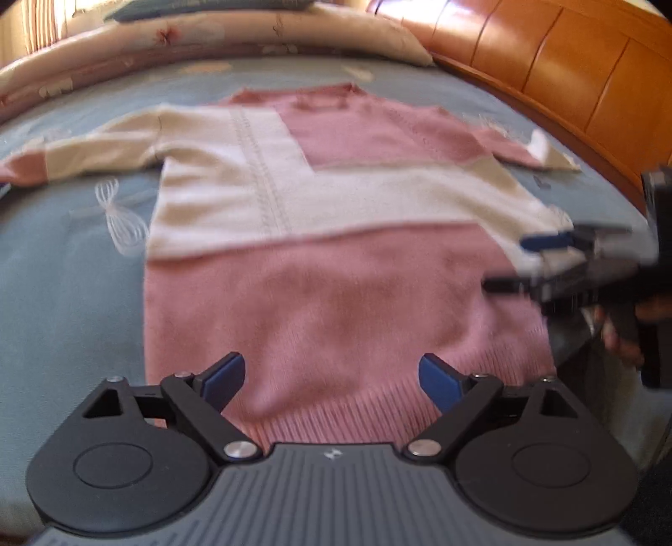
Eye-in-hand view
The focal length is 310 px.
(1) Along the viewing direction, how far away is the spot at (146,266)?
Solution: ~7.6 in
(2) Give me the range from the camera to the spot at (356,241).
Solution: ~9.5 in
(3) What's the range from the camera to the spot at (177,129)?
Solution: ~12.5 in
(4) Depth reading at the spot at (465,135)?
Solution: ~14.5 in
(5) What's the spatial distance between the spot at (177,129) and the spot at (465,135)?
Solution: ~14.9 in
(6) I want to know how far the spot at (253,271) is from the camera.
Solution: ~8.2 in
